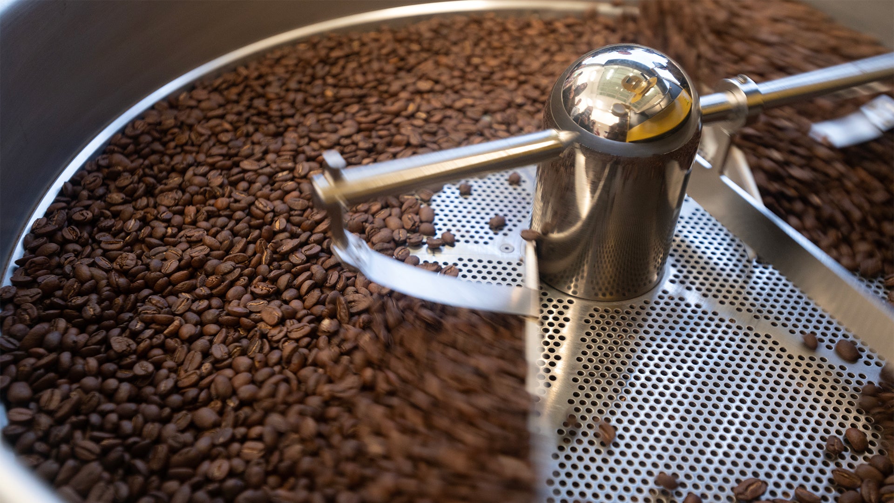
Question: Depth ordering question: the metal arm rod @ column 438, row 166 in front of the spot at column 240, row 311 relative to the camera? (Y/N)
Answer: Y

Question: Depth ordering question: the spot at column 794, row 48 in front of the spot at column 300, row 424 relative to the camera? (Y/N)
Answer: N

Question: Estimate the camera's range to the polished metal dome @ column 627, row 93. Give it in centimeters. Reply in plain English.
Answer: Estimated at 49.7 cm.

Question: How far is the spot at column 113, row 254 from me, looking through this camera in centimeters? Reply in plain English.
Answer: That's 56.4 cm.

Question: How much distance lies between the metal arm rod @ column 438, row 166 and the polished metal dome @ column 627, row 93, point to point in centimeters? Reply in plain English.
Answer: It comes to 12.4 cm.

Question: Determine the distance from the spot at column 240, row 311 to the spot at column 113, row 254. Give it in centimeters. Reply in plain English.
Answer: Roughly 9.9 cm in a straight line.

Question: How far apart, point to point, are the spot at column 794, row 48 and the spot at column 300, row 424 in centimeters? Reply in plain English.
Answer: Approximately 48.0 cm.

